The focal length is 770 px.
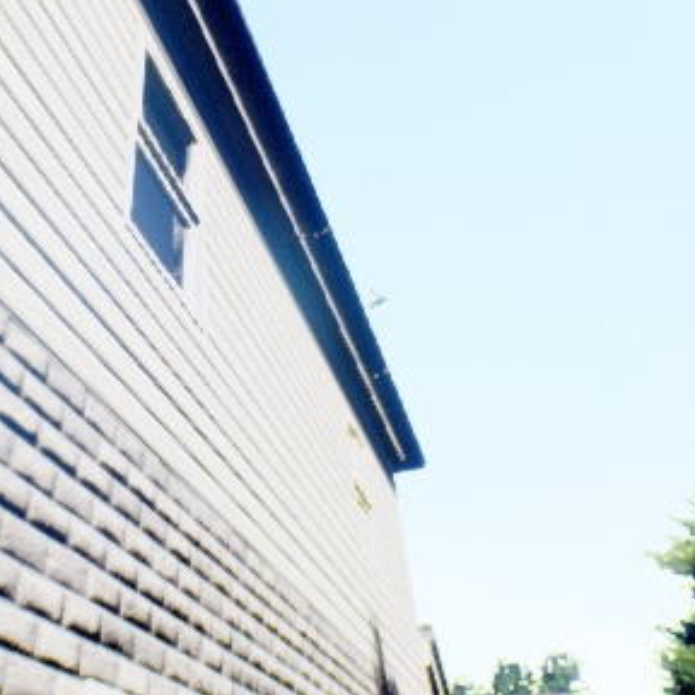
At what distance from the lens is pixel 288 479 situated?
5.47 metres

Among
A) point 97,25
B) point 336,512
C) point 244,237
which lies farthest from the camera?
point 336,512

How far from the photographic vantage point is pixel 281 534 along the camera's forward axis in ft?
16.4

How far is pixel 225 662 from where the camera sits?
3615 millimetres

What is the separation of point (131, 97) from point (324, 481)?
380 centimetres

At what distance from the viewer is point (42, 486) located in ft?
7.70

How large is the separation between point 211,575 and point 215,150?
3072mm

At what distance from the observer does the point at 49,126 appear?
112 inches

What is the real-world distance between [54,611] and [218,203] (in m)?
3.40

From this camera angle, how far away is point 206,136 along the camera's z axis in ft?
17.2

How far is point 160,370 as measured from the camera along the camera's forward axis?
352 centimetres

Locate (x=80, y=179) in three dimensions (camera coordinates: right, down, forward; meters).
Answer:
(-1.13, -0.71, 3.05)

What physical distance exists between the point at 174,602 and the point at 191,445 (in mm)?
788

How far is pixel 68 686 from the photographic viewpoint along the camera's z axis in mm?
2304

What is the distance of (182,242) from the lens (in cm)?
467

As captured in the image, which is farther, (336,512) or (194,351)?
(336,512)

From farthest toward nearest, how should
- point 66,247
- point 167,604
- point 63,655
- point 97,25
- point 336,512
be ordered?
point 336,512 → point 97,25 → point 167,604 → point 66,247 → point 63,655

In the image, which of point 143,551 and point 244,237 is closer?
point 143,551

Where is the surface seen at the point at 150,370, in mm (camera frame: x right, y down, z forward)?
(-904, 98, 3409)

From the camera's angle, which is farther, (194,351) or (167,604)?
(194,351)

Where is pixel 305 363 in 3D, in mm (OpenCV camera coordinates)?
(-430, 115, 6961)

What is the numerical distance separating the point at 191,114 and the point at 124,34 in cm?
105

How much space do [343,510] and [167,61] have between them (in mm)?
4268
